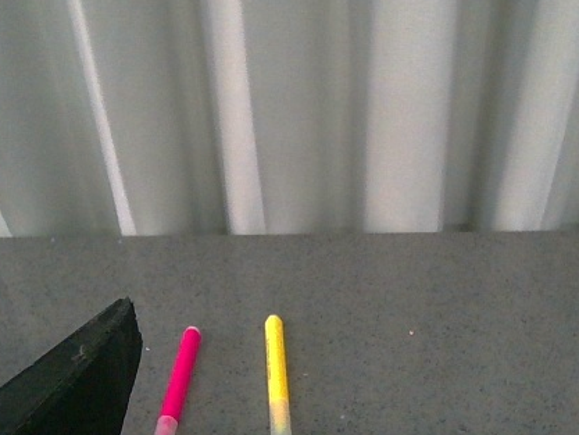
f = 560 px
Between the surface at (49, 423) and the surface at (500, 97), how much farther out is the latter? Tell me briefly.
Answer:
Roughly 20.5 inches.
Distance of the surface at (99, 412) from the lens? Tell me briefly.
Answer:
Roughly 3.4 inches from the viewpoint.
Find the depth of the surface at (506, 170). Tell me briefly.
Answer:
24.3 inches from the camera.
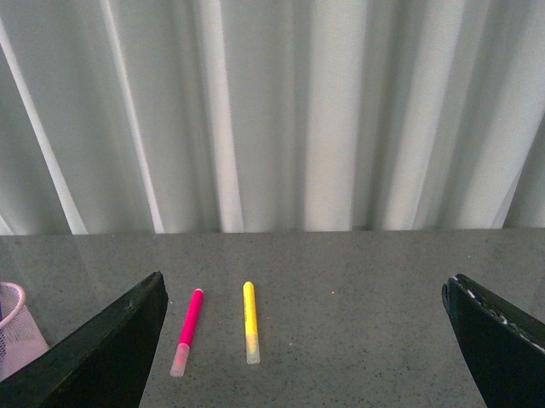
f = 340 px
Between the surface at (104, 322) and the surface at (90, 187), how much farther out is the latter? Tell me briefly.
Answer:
Roughly 21.4 inches.
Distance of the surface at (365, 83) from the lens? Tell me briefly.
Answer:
Roughly 20.5 inches from the viewpoint.
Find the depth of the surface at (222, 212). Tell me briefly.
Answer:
25.2 inches from the camera.
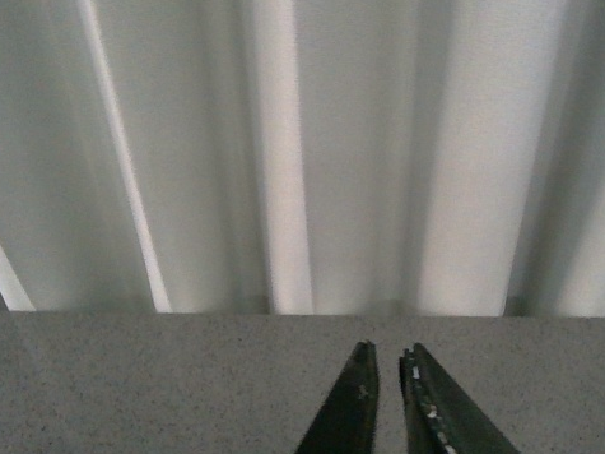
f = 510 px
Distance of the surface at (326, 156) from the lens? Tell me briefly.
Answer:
Roughly 17.8 inches from the viewpoint.
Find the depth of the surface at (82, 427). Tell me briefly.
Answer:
17.1 inches from the camera.
